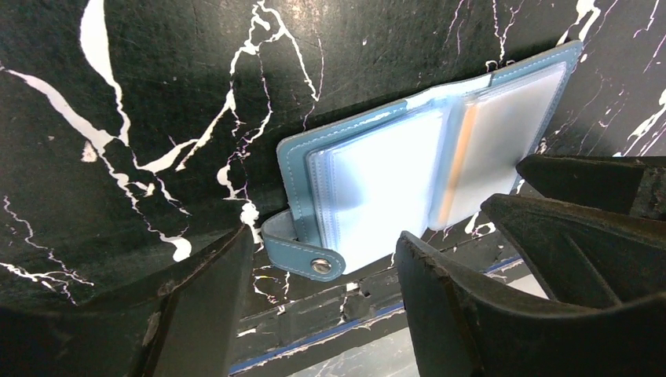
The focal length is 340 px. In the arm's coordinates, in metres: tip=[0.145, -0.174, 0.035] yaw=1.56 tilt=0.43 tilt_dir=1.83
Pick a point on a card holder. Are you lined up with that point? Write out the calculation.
Card holder: at (394, 170)
Spot straight below the gripper: (311, 215)
Gap right in the picture: about 0.042 m
Gap up in the picture: about 0.013 m
Picture right, in the arm's axes = (cos(yaw), sin(yaw)) = (cos(1.56), sin(1.56)) = (0.011, 1.000)
Picture up, in the arm's axes = (-sin(yaw), cos(yaw)) = (-1.000, 0.011)
Move = gap right * picture right + gap up * picture up = 0.042 * (0.011, 1.000) + 0.013 * (-1.000, 0.011) = (-0.013, 0.042) m
New position = tip + move = (0.145, -0.174) + (-0.013, 0.042) = (0.132, -0.132) m
Length of the move = sqrt((-0.013)^2 + 0.042^2) = 0.044 m
Lined up (within 0.02 m)? 0.044 >= 0.02, so no
